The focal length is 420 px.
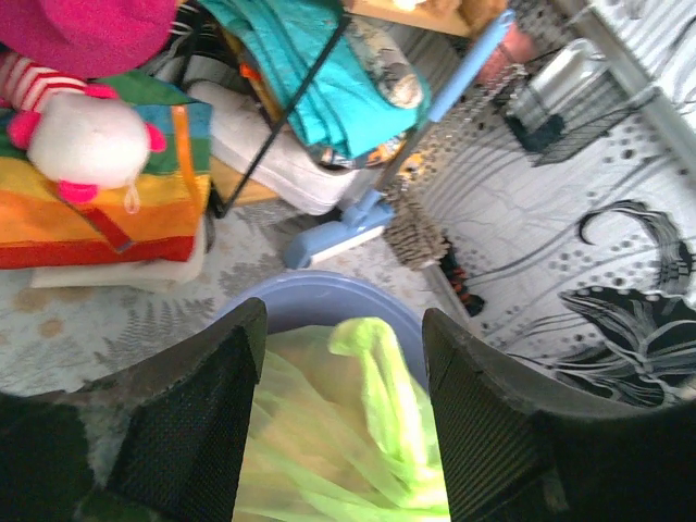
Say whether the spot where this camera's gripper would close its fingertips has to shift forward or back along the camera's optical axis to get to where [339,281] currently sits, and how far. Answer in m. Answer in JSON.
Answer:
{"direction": "forward", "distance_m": 0.199}

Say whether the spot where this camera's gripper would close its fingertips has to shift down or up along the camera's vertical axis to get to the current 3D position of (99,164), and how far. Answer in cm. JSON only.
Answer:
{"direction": "up", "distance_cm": 13.1}

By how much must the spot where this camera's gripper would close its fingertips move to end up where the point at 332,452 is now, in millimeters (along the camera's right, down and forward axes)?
(-7, 90, 90)

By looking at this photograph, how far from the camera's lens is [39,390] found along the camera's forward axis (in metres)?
0.422

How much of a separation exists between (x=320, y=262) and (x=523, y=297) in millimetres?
432

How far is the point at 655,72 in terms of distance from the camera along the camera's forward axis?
0.619m

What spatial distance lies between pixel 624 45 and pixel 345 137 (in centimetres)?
47.6

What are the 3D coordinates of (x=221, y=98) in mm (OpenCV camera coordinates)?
(-190, -256, 631)

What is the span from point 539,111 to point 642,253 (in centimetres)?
30.0

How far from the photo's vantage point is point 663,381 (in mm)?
703

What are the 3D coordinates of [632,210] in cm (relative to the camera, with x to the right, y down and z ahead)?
(46.6, -9.5, 68.2)

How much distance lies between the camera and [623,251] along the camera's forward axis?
705 millimetres

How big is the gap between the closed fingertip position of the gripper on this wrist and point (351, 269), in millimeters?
613

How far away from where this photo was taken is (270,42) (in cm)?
48.1

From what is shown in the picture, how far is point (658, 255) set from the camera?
0.670m

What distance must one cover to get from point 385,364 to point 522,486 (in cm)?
13.6

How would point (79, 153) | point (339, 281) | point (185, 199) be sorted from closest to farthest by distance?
point (339, 281) < point (79, 153) < point (185, 199)

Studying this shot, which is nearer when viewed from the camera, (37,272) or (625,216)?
(37,272)

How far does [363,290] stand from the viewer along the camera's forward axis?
1.185 ft

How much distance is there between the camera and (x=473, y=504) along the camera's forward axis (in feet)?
0.294

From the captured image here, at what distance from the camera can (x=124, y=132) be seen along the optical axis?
1.551ft

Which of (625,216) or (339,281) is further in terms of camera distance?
(625,216)

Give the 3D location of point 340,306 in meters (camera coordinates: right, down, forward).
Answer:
(-0.006, 0.033, 0.374)

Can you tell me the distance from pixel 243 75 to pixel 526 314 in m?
0.690

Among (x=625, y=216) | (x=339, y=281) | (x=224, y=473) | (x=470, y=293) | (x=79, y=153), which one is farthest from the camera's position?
(x=470, y=293)

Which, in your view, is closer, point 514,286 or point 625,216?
point 625,216

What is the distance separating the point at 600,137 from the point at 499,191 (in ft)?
0.664
